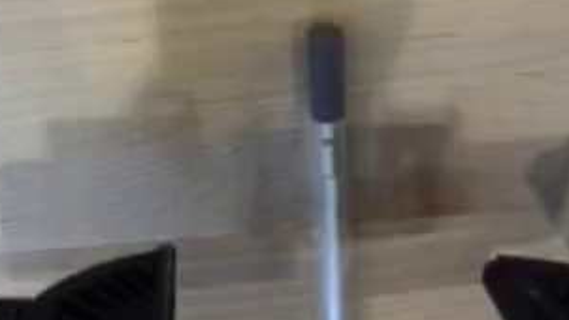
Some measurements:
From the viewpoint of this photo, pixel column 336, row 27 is twenty centimetres away.
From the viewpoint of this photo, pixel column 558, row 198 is twenty-five centimetres away.
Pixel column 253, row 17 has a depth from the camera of twenty centimetres.
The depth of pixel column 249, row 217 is twenty-two centimetres.
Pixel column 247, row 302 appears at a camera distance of twenty-three centimetres.
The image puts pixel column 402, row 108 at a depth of twenty-two centimetres.
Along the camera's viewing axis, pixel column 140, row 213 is twenty-one centimetres out.
